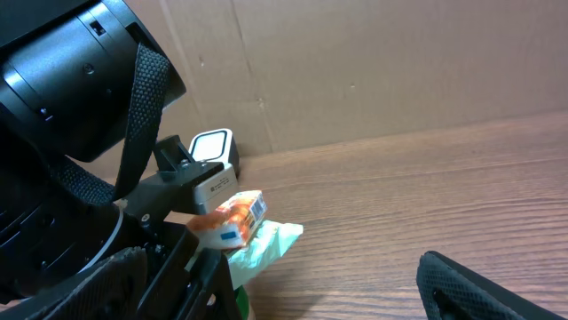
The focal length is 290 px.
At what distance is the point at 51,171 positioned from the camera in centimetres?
12.6

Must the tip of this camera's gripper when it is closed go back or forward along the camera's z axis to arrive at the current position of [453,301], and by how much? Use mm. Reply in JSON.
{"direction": "back", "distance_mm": 19}

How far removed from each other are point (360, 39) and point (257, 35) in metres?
0.195

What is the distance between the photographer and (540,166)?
0.396 metres

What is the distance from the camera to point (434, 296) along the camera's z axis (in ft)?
0.280

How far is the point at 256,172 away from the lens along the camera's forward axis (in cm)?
58.7

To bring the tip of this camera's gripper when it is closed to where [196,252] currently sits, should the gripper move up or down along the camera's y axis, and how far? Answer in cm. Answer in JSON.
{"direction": "down", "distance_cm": 3.1}

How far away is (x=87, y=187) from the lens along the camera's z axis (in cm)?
13.5

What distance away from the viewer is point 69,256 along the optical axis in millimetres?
135

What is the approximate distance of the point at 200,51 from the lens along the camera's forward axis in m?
0.591

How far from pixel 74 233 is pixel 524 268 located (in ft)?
1.186

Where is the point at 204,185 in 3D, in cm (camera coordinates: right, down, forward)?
(-4.9, 1.7, 18.2)

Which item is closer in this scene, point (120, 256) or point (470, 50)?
point (120, 256)

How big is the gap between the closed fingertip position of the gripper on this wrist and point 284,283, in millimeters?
249

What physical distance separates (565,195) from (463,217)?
4.74 inches

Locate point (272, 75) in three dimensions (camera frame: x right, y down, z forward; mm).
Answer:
(-19, -170, 586)

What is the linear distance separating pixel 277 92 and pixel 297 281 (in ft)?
1.294

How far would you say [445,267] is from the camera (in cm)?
8.0

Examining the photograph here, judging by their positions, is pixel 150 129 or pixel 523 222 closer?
pixel 150 129

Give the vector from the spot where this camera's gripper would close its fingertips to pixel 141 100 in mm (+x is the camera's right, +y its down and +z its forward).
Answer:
(-60, -60, 28)

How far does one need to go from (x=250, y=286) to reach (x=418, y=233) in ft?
0.676

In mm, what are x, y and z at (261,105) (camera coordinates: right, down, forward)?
(-43, -115, 620)

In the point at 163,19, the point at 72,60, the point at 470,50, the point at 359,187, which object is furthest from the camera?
the point at 163,19

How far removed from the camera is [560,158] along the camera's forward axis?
40.1 centimetres

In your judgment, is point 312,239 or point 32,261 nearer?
point 32,261

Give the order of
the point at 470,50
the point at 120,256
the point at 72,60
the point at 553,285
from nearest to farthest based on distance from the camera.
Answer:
the point at 120,256 < the point at 72,60 < the point at 553,285 < the point at 470,50

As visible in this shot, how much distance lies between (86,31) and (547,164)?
532 millimetres
